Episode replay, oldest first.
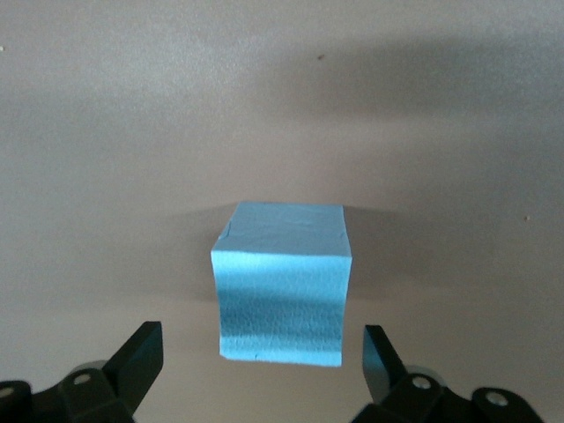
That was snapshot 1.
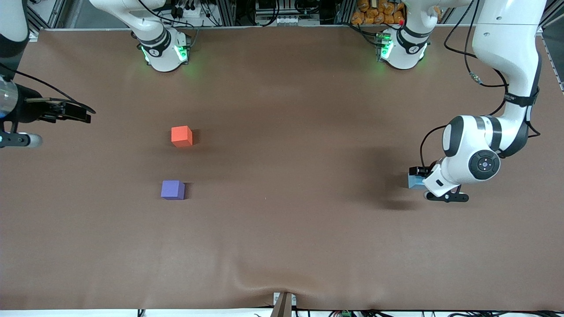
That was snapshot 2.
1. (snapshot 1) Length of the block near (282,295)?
7.9 cm.
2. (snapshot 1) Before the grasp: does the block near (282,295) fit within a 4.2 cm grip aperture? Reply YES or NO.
NO.
